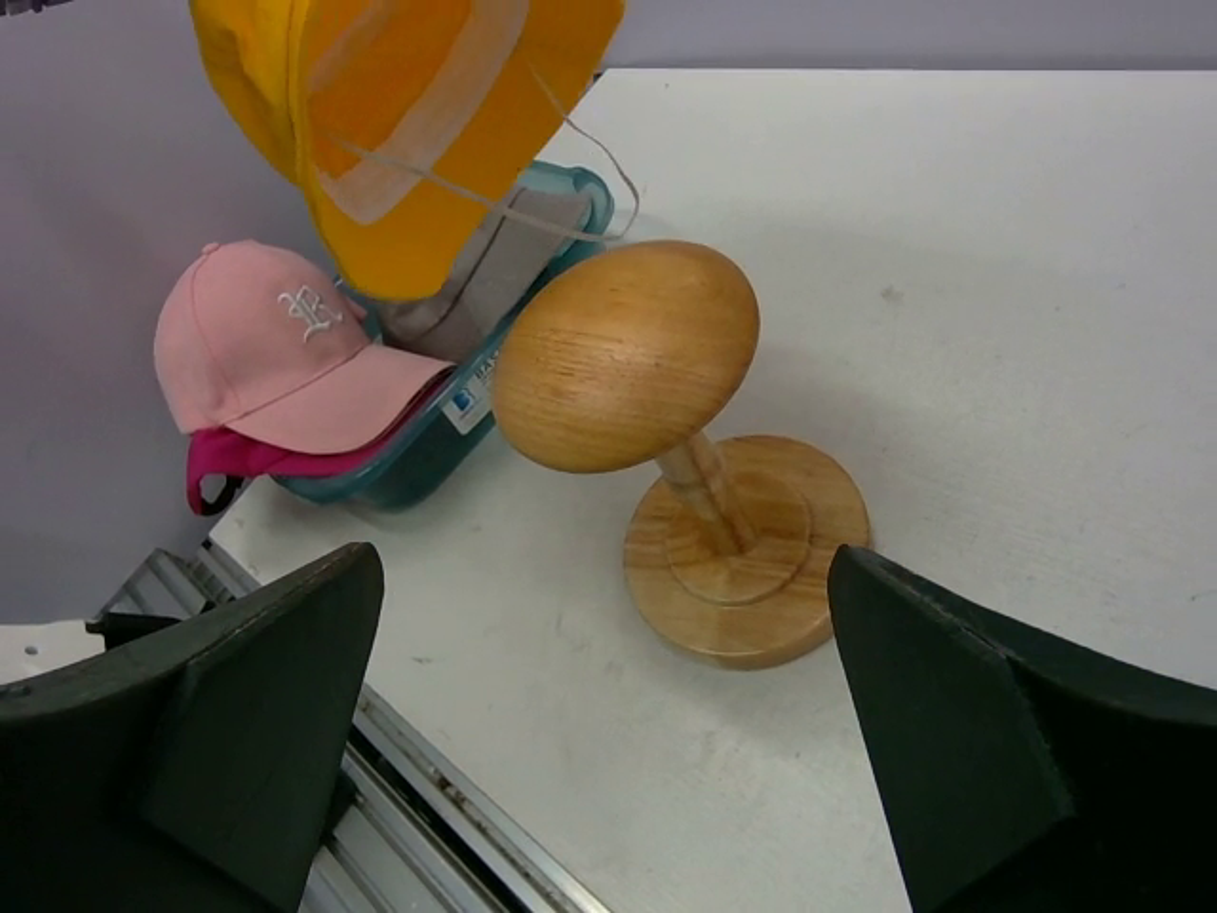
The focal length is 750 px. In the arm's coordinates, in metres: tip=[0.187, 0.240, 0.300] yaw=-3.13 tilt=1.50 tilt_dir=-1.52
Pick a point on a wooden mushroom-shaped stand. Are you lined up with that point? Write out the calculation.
Wooden mushroom-shaped stand: at (632, 350)
Spot straight below the gripper: (854, 815)
Gap right in the image: about -0.021 m
Gap up in the image: about 0.128 m
Image right, in the arm's axes = (cos(yaw), sin(yaw)) = (cos(-3.13), sin(-3.13)) = (-1.000, -0.012)
Image up, in the arm's axes = (-sin(yaw), cos(yaw)) = (0.012, -1.000)
Move = gap right * image right + gap up * image up = -0.021 * (-1.000, -0.012) + 0.128 * (0.012, -1.000) = (0.023, -0.128) m
Target = tip + move = (0.187, 0.240) + (0.023, -0.128) = (0.210, 0.112) m
Length of the move = sqrt(0.023^2 + (-0.128)^2) = 0.130 m
Lined up (within 0.02 m)? 0.130 >= 0.02, so no
